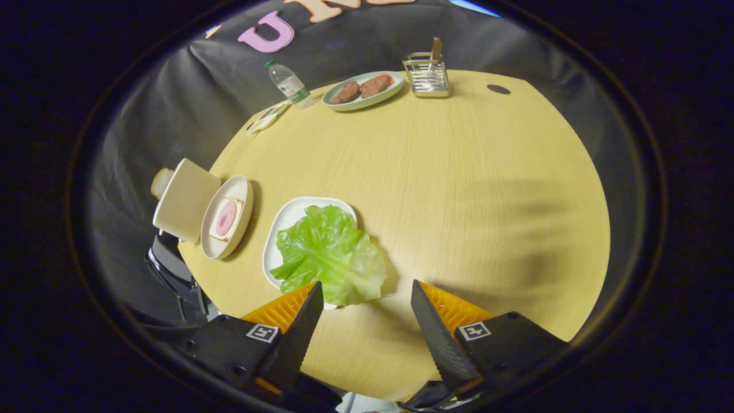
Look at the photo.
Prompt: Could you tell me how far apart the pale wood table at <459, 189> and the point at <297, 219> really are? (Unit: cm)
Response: Around 22.1 cm, point to point.

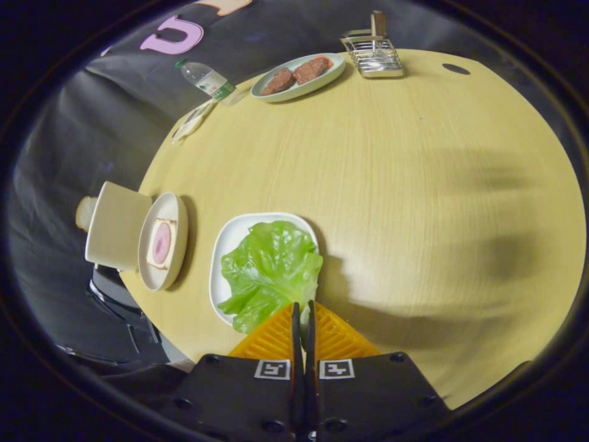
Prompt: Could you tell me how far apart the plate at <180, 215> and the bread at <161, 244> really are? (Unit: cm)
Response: Around 9.9 cm, point to point.

